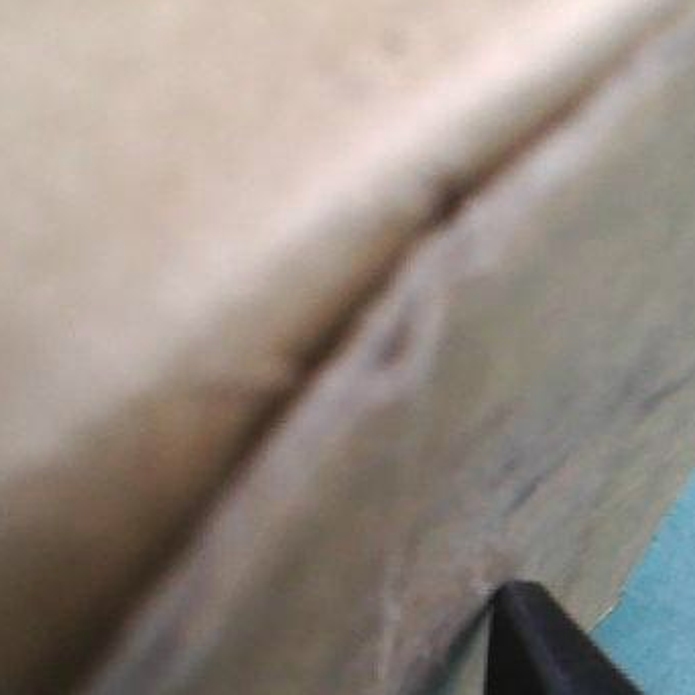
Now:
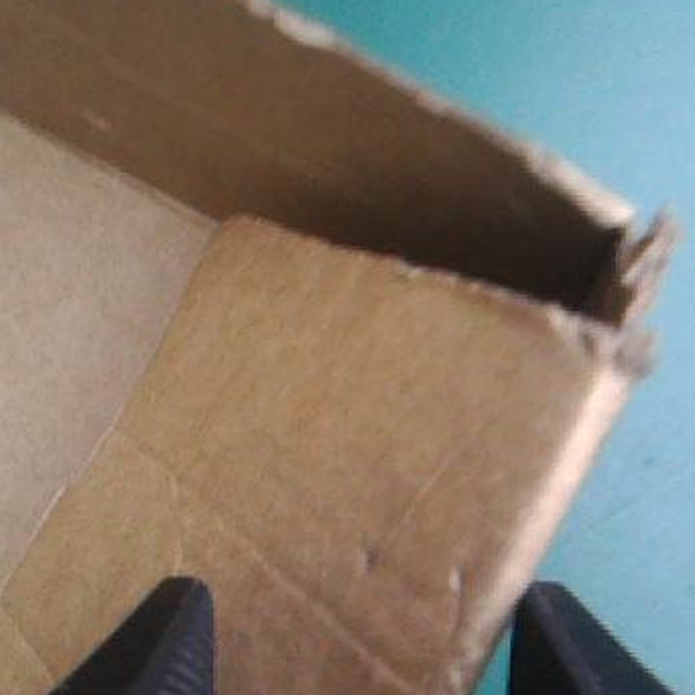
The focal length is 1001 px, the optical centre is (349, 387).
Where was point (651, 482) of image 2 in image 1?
out of view
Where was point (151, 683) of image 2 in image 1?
on the gripper
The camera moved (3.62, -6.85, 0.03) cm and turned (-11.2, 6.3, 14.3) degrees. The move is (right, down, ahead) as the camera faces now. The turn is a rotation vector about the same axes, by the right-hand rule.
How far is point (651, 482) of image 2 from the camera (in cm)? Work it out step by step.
Match in image 1: out of view, so can't triangulate
Estimated depth ~ 22.3 cm
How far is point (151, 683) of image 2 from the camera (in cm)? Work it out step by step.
Match in image 1: it moves with the camera, so can't triangulate
Estimated depth ~ 9.2 cm
